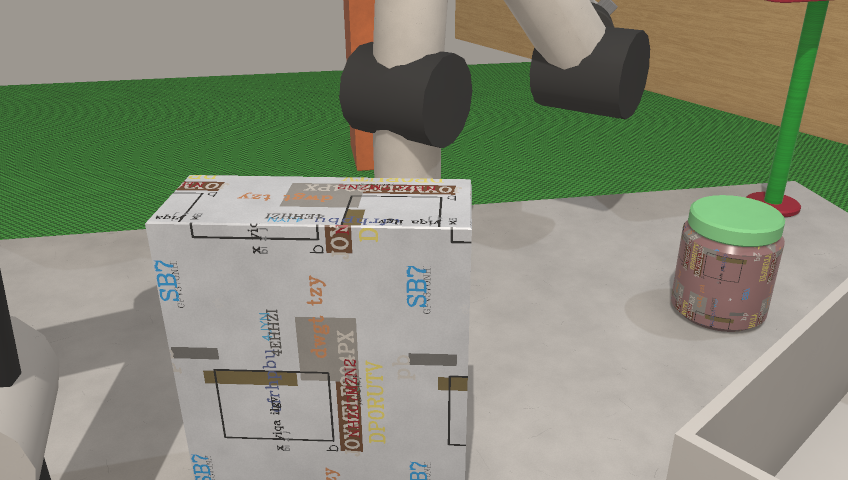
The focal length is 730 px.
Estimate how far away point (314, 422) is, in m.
0.399
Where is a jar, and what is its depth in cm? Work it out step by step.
Position in the image: (728, 262)
Edge pixels: (711, 328), (742, 197)
Span in pixels = √((742 − 711)² + (328 − 197)²) = 135 px
Physical span ≈ 11.2 cm
Depth = focal length × physical span / span in pixels = 730 × 11.2 / 135 = 60.6 cm
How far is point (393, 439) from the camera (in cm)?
40.2
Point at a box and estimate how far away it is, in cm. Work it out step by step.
Position in the image: (318, 324)
Edge pixels: (165, 327), (468, 327)
Span in pixels = 468 − 165 = 303 px
Physical span ≈ 15.5 cm
Depth = focal length × physical span / span in pixels = 730 × 15.5 / 303 = 37.3 cm
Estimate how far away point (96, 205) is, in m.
2.825
